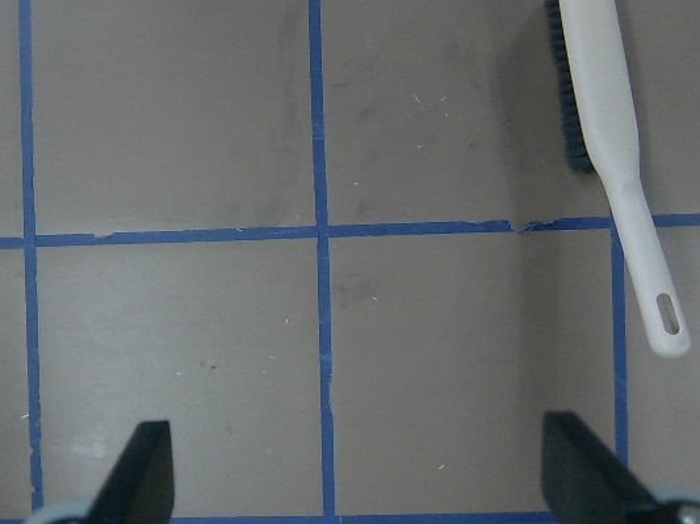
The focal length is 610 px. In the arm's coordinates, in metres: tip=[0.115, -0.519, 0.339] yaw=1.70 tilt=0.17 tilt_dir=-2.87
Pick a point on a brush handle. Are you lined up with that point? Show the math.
Brush handle: at (659, 304)
Going straight down, the gripper lands at: (337, 308)
Offset right in the image: about 0.217 m
Offset up in the image: about 0.007 m
Image right, in the arm's axes = (cos(yaw), sin(yaw)) = (cos(1.70), sin(1.70)) = (-0.129, 0.992)
Image up, in the arm's axes = (-sin(yaw), cos(yaw)) = (-0.992, -0.129)
Move = offset right * image right + offset up * image up = 0.217 * (-0.129, 0.992) + 0.007 * (-0.992, -0.129) = (-0.035, 0.214) m
New position = tip + move = (0.115, -0.519) + (-0.035, 0.214) = (0.080, -0.305) m
Length of the move = sqrt((-0.035)^2 + 0.214^2) = 0.217 m
Lined up (within 0.02 m)? 0.217 >= 0.02, so no
